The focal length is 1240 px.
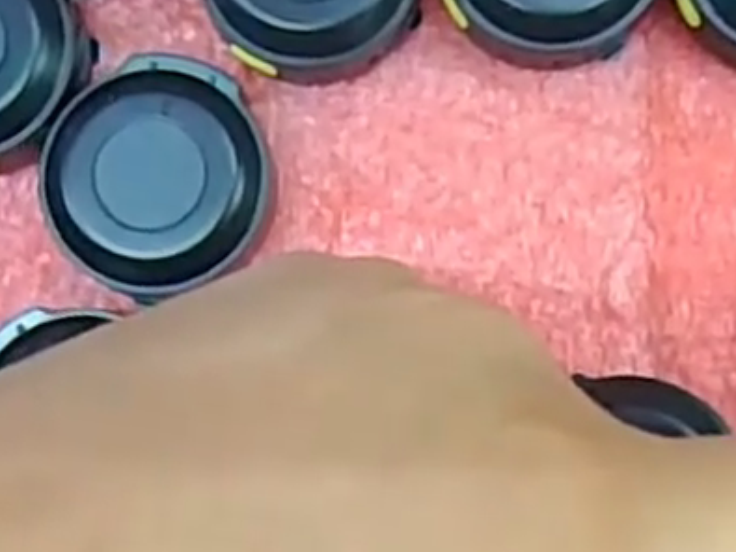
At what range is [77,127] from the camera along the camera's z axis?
0.514ft

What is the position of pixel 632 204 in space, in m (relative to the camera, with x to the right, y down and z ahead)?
(0.036, -0.010, 0.168)

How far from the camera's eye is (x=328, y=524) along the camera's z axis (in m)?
0.091

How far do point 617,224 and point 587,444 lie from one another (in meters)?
0.075

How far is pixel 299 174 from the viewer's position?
169 millimetres

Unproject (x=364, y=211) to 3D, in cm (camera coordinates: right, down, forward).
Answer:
(0.0, -0.9, 16.9)

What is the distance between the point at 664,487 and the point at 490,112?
80 mm

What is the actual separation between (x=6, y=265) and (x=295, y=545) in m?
0.091

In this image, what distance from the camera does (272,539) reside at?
9.1cm

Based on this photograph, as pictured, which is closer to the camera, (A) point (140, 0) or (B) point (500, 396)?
(B) point (500, 396)

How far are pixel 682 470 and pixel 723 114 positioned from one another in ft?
0.259

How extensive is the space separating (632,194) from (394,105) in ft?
0.114

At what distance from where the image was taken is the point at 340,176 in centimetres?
16.9

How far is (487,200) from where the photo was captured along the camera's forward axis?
16.8 centimetres

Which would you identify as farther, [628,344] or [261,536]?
[628,344]

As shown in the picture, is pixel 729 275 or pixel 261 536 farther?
pixel 729 275

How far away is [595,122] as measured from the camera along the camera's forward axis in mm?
169

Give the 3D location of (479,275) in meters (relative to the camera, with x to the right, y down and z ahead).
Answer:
(0.015, 0.000, 0.167)

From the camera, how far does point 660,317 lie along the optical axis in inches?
6.52

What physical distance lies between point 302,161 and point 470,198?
23 millimetres

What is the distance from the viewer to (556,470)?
0.313 ft
